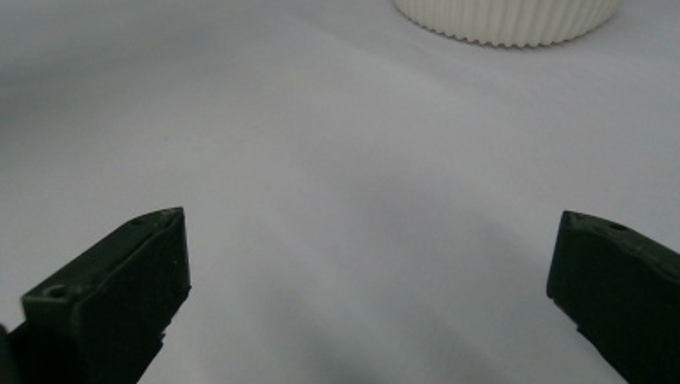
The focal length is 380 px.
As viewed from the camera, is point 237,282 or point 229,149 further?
point 229,149

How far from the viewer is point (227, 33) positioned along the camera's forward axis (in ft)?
0.93

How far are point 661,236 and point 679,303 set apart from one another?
98mm

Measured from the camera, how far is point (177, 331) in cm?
13.6

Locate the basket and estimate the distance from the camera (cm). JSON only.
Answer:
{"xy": [504, 11], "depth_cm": 20.9}

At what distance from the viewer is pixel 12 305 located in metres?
0.15

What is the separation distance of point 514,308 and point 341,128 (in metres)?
0.12

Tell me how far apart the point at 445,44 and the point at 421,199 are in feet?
0.41

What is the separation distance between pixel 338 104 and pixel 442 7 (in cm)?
8.9

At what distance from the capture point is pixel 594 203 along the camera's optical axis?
151mm

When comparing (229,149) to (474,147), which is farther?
(229,149)

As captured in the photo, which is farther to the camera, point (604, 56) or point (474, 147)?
point (604, 56)

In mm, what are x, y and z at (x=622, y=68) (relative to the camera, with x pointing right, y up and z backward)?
(150, 66, -203)

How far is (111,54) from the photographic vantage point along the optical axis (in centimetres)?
28.7

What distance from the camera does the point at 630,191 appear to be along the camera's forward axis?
0.502ft

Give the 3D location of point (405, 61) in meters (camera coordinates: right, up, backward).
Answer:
(0.040, 0.080, -0.230)

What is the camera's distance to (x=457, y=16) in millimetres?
224

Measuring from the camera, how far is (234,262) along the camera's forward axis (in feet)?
0.50
